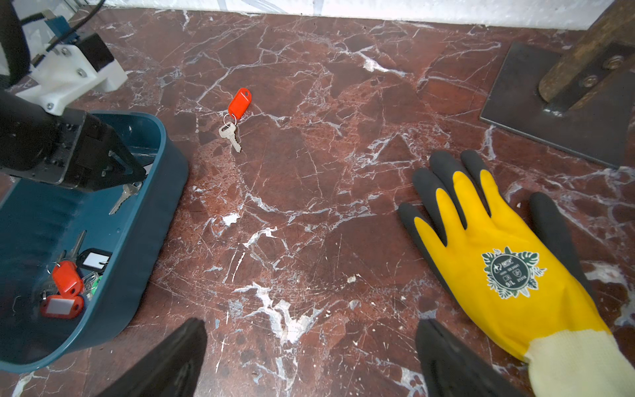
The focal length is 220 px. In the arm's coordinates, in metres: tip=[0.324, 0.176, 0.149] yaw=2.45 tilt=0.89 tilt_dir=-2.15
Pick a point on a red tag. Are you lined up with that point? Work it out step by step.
Red tag: at (239, 105)
Spot straight below the gripper: (331, 316)
Gap right in the image ≈ -0.126 m
Gap up in the image ≈ 0.258 m
Image right, in the arm's axes = (cos(yaw), sin(yaw)) = (cos(2.45), sin(2.45)) = (-0.770, 0.638)
Image up, in the arm's axes = (-sin(yaw), cos(yaw)) = (-0.638, -0.770)
Move = gap right × image right + gap up × image up = -0.126 × (-0.770, 0.638) + 0.258 × (-0.638, -0.770) = (-0.068, -0.279) m
Goal = tip + move = (0.324, 0.176) + (-0.068, -0.279) = (0.256, -0.103) m
Distance to move = √((-0.068)² + (-0.279)²) = 0.287 m
Lined up (within 0.02 m)? 0.287 ≥ 0.02, so no
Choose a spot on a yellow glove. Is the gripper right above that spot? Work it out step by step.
Yellow glove: at (514, 288)
Spot straight below the gripper: (331, 316)
Gap right in the image ≈ 0.160 m
Gap up in the image ≈ 0.022 m
Image right, in the arm's axes = (cos(yaw), sin(yaw)) = (cos(2.45), sin(2.45)) = (-0.770, 0.638)
Image up, in the arm's axes = (-sin(yaw), cos(yaw)) = (-0.638, -0.770)
Move = gap right × image right + gap up × image up = 0.160 × (-0.770, 0.638) + 0.022 × (-0.638, -0.770) = (-0.137, 0.085) m
Goal = tip + move = (0.324, 0.176) + (-0.137, 0.085) = (0.187, 0.261) m
Distance to move = √((-0.137)² + 0.085²) = 0.161 m
Lined up (within 0.02 m)? 0.161 ≥ 0.02, so no
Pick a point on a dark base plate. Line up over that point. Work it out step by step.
Dark base plate: at (567, 130)
Spot straight below the gripper: (331, 316)
Gap right in the image ≈ 0.285 m
Gap up in the image ≈ 0.187 m
Image right, in the arm's axes = (cos(yaw), sin(yaw)) = (cos(2.45), sin(2.45)) = (-0.770, 0.638)
Image up, in the arm's axes = (-sin(yaw), cos(yaw)) = (-0.638, -0.770)
Move = gap right × image right + gap up × image up = 0.285 × (-0.770, 0.638) + 0.187 × (-0.638, -0.770) = (-0.339, 0.038) m
Goal = tip + move = (0.324, 0.176) + (-0.339, 0.038) = (-0.015, 0.214) m
Distance to move = √((-0.339)² + 0.038²) = 0.341 m
Lined up before the move (within 0.02 m)? 0.341 ≥ 0.02, so no
